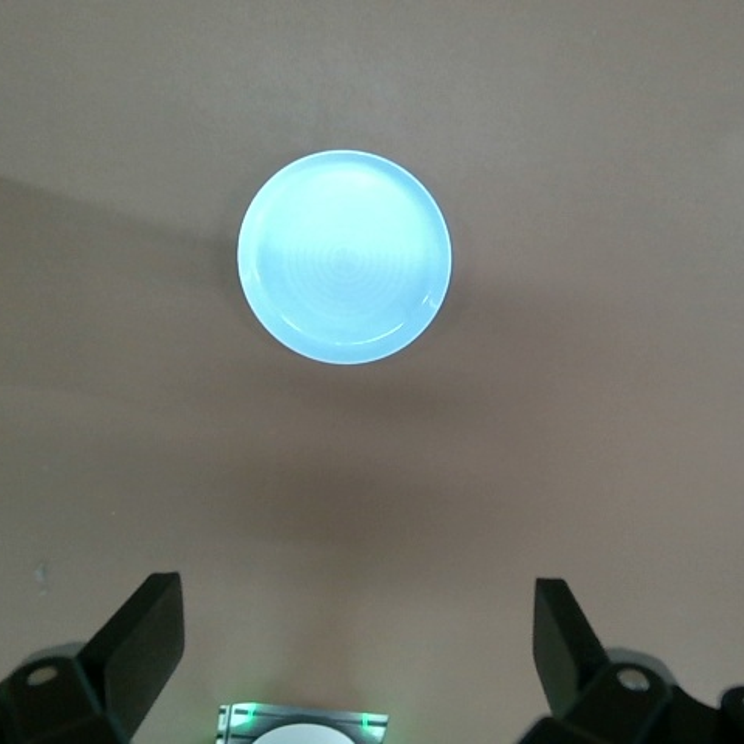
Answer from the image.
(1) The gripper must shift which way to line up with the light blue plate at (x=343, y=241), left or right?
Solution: left
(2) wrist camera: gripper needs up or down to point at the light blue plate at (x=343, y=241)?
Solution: up
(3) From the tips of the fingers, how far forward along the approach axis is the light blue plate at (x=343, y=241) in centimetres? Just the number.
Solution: 38.8
